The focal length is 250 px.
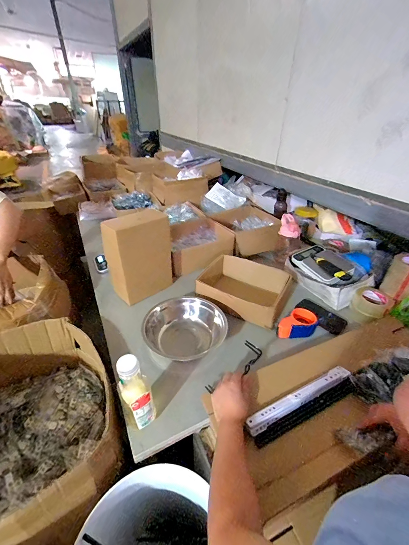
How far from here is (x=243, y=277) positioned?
1.027 metres

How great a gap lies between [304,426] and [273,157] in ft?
3.886

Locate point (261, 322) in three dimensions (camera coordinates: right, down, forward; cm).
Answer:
(18.7, 16.4, 81.1)

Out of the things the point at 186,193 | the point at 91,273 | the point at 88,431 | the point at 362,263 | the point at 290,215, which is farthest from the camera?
the point at 186,193

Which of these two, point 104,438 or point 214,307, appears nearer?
point 104,438

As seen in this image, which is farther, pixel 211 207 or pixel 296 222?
pixel 211 207

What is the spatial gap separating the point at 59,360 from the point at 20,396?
151mm

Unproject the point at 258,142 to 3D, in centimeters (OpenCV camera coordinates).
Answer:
(28.3, -68.1, 130.5)

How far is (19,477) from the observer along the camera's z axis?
0.605 m

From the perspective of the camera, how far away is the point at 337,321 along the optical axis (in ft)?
2.749

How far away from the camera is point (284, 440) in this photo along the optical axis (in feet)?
1.724

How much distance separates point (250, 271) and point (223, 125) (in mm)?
1097

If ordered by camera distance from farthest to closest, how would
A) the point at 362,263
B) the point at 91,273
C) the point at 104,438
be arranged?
1. the point at 91,273
2. the point at 362,263
3. the point at 104,438

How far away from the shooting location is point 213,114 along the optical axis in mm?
1638

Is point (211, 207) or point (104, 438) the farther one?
point (211, 207)

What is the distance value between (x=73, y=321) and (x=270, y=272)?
2.357 feet

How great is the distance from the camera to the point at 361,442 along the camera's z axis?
0.500m

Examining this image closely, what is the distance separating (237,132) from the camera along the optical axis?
4.783 feet

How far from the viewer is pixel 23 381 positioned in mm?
828

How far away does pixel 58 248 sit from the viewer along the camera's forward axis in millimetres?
1374

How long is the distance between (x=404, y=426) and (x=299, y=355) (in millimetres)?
260

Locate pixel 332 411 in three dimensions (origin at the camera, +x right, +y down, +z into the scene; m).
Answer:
(0.290, 0.315, 0.562)

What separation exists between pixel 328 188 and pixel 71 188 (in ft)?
6.108
